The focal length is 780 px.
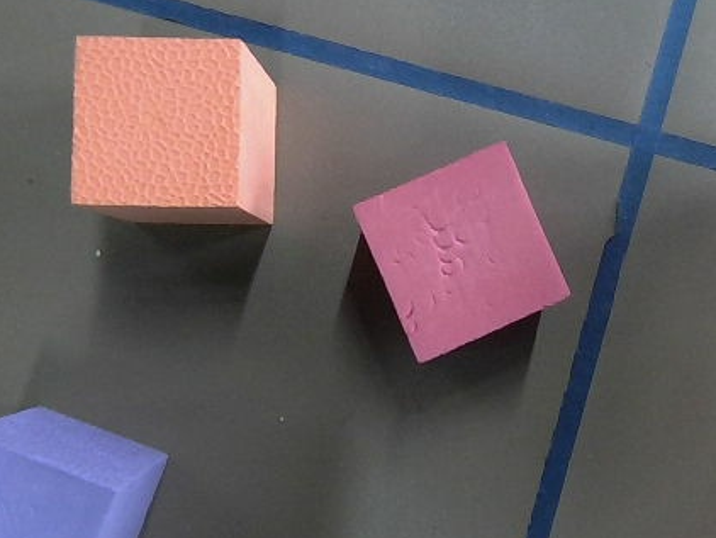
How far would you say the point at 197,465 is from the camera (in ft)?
1.119

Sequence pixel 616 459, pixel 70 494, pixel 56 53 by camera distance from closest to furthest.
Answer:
pixel 70 494
pixel 616 459
pixel 56 53

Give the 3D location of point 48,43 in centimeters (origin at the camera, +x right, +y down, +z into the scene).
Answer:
(-13.2, -9.7, 35.2)

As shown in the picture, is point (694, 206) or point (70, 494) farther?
point (694, 206)

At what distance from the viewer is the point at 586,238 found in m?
0.330

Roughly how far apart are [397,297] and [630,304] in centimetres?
11.3

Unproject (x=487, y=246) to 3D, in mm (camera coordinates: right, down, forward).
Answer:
(46, -8, 277)

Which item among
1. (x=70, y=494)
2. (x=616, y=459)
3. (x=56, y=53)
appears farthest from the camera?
(x=56, y=53)

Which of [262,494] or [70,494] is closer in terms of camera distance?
[70,494]

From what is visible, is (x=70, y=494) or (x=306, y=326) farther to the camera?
(x=306, y=326)

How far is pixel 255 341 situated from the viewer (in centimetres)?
34.0

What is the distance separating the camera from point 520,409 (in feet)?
1.083

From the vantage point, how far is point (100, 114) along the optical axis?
288 millimetres

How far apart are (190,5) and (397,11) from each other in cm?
8.9

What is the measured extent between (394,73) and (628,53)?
101 mm

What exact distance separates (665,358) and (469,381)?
8.5cm

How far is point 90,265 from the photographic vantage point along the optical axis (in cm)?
34.7

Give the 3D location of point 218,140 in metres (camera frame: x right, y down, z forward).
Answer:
(-0.049, -0.046, 0.284)

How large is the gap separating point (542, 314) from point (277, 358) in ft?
0.377

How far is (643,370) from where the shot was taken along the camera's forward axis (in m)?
0.326

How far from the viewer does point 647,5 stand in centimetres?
33.1

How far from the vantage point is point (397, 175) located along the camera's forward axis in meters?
0.338

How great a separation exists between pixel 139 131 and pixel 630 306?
0.681 ft
